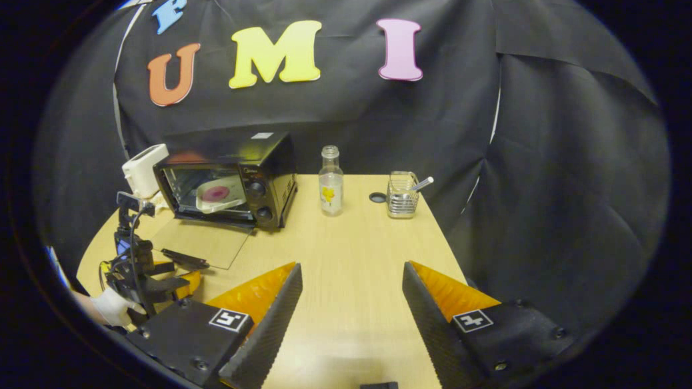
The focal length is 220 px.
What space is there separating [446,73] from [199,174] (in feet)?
3.17

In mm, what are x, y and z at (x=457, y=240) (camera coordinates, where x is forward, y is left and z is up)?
(1002, -589, -287)

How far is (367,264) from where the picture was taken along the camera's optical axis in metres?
0.41

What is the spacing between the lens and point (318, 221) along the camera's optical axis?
536mm

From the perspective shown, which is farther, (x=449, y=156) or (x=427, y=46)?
(x=449, y=156)

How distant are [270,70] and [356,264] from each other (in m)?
0.76

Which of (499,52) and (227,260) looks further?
(499,52)

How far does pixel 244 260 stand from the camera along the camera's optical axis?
403 mm

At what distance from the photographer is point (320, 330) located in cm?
27.5

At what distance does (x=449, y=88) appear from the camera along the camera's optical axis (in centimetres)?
64.2

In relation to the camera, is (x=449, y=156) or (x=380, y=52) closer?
(x=380, y=52)

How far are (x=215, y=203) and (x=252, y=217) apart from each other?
11.8 centimetres

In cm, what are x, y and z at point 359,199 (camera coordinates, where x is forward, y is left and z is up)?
(62.4, -3.8, -1.7)

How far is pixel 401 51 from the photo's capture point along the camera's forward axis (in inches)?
22.64

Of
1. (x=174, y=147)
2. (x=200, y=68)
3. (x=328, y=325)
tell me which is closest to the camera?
(x=328, y=325)

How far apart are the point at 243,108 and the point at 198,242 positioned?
56.3 cm

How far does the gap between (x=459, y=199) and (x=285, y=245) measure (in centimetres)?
80.9

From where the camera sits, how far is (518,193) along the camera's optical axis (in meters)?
0.61

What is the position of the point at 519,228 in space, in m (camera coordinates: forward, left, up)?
(0.601, -0.655, -0.159)

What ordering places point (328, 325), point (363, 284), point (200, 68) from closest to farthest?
point (328, 325), point (363, 284), point (200, 68)

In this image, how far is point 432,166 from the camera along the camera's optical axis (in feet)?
2.67

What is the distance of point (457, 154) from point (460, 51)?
1.627 feet

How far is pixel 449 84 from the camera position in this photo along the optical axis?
63.4 centimetres
